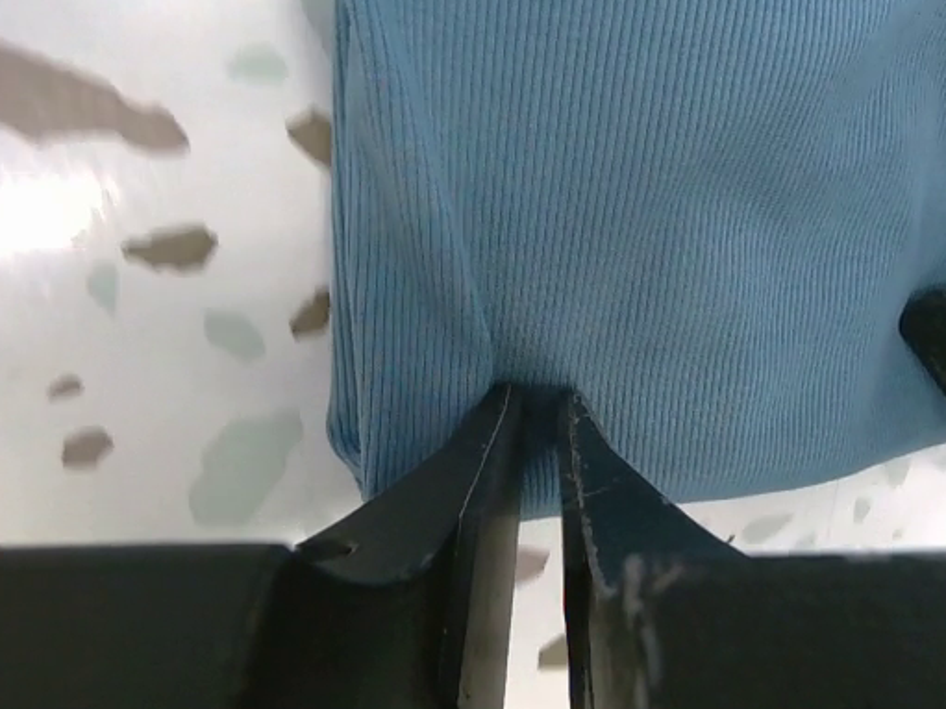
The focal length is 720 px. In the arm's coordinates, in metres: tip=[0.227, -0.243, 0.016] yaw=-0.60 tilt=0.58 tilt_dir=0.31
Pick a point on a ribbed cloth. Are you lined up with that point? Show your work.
Ribbed cloth: at (691, 97)
Where the gripper would land: (536, 399)
Offset right in the image ≈ 0.029 m
Offset up in the image ≈ 0.060 m
Image right, in the arm's axes = (cos(yaw), sin(yaw)) = (cos(-0.60), sin(-0.60)) = (0.825, -0.565)
Image up, in the arm's axes = (-sin(yaw), cos(yaw)) = (0.565, 0.825)
Move = offset right × image right + offset up × image up = 0.029 × (0.825, -0.565) + 0.060 × (0.565, 0.825) = (0.058, 0.033) m
Goal = tip + move = (0.227, -0.243) + (0.058, 0.033) = (0.285, -0.210) m
Length of the move = √(0.058² + 0.033²) = 0.067 m
Lined up (within 0.02 m)? 0.067 ≥ 0.02, so no
